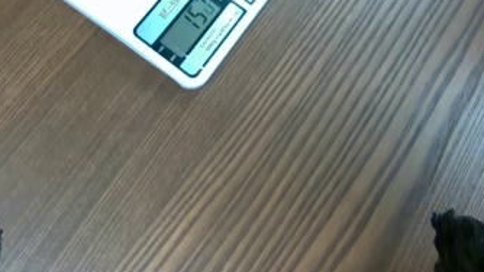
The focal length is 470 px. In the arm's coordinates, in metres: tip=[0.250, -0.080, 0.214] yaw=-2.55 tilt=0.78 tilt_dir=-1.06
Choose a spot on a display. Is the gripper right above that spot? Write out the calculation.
Display: pixel (202, 10)
Spot straight below the gripper: (197, 228)
Offset right in the picture ≈ -0.002 m
Offset up in the picture ≈ 0.151 m
Picture right, in the arm's axes = (cos(yaw), sin(yaw)) = (cos(-2.55), sin(-2.55)) = (-0.830, -0.558)
Picture up, in the arm's axes = (-sin(yaw), cos(yaw)) = (0.558, -0.830)
Move = offset right · picture right + offset up · picture up = -0.002 · (-0.830, -0.558) + 0.151 · (0.558, -0.830) = (0.086, -0.124) m
New position = tip + move = (0.250, -0.080) + (0.086, -0.124) = (0.336, -0.204) m
Length of the move = √(0.086² + (-0.124)²) = 0.151 m
Lined up (within 0.02 m)? 0.151 ≥ 0.02, so no
